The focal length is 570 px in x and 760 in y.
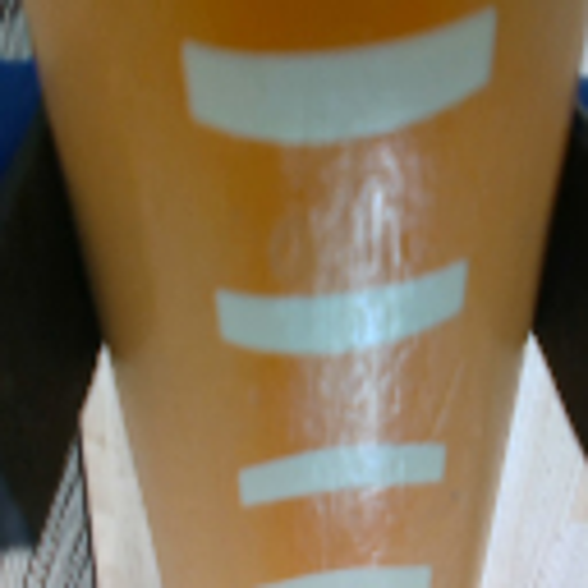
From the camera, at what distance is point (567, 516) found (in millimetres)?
424

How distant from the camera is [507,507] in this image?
1.386ft

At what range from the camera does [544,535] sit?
1.419 feet

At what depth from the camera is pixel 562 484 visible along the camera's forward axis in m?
0.413

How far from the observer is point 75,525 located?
448 mm

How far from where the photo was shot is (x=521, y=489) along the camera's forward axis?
0.415 meters

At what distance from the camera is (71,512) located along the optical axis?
0.442 m

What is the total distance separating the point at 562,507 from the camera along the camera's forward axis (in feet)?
1.382

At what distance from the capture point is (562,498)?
16.44 inches
